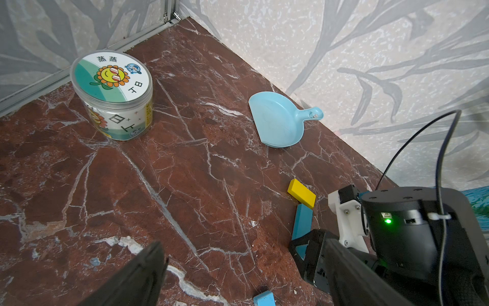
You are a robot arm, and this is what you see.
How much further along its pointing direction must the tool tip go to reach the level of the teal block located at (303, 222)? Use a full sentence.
The fingertips would draw even with the teal block located at (303, 222) after a forward move of 7.0 inches.
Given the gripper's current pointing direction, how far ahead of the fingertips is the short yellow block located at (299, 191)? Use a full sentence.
Only counting the approach direction, the short yellow block located at (299, 191) is forward of the fingertip plane by 8.8 inches.
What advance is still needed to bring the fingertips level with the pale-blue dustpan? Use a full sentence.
The approach depth from the fingertips to the pale-blue dustpan is about 14.5 inches.
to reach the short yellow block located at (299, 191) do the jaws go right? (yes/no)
Yes
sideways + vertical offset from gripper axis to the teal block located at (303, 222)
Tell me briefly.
Move 4.6 inches to the right and 7.0 inches down.
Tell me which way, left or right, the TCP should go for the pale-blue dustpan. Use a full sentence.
Relative to the end effector, the pale-blue dustpan falls on the right.
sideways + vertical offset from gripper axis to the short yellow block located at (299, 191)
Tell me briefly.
You'd move 4.7 inches to the right and 5.7 inches down.
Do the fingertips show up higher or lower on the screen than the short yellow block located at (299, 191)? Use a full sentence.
In the image, the fingertips appear lower than the short yellow block located at (299, 191).
